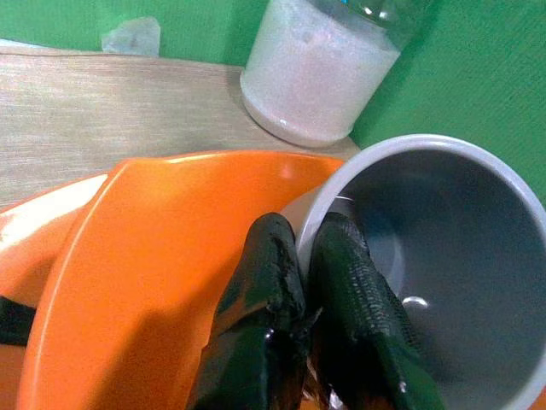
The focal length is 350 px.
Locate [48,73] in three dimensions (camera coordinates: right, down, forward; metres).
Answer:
(-0.149, -0.085, 0.228)

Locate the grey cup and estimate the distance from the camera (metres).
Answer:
(435, 256), 0.132 metres

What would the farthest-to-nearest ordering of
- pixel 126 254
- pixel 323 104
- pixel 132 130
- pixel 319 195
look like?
pixel 323 104 → pixel 132 130 → pixel 126 254 → pixel 319 195

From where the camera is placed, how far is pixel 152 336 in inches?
4.83

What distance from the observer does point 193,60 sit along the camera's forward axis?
0.995 ft

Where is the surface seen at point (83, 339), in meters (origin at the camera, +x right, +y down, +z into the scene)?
(-0.055, 0.039, 0.099)

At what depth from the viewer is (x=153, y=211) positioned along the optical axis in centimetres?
12.9

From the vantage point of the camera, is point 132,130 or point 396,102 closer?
point 132,130

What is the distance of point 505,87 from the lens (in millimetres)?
229

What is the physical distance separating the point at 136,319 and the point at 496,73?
0.260 meters

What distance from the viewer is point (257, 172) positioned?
0.156 metres

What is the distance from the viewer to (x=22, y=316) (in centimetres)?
13.2

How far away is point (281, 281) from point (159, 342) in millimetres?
82

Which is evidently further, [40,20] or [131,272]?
[40,20]

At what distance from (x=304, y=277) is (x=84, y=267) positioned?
7.0 cm

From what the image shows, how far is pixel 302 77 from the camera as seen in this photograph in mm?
251

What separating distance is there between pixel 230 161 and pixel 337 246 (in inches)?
3.42

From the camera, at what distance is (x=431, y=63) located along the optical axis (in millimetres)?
264
